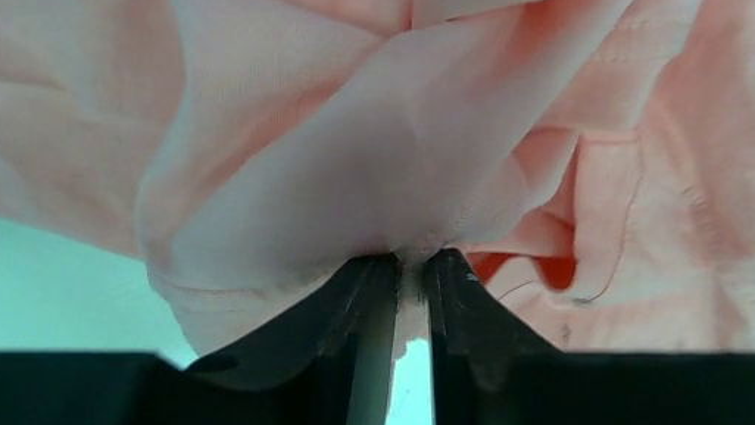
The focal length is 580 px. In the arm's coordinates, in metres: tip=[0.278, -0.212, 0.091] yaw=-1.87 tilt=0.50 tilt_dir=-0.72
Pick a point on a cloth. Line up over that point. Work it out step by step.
Cloth: pixel (599, 61)
Where the gripper would land: (410, 256)
Error right in the picture: about 0.066 m
Error up in the picture: about 0.040 m
Picture right, in the arm's axes = (cos(yaw), sin(yaw)) = (cos(-1.87), sin(-1.87)) = (-0.295, -0.956)
Picture up, in the arm's axes = (-sin(yaw), cos(yaw)) = (0.956, -0.295)
Move = error right * picture right + error up * picture up = 0.066 * (-0.295, -0.956) + 0.040 * (0.956, -0.295) = (0.019, -0.075) m
New position = tip + move = (0.278, -0.212) + (0.019, -0.075) = (0.297, -0.287) m
Distance to move = sqrt(0.019^2 + (-0.075)^2) = 0.077 m
Lined up before the move (within 0.02 m)? 0.077 >= 0.02, so no
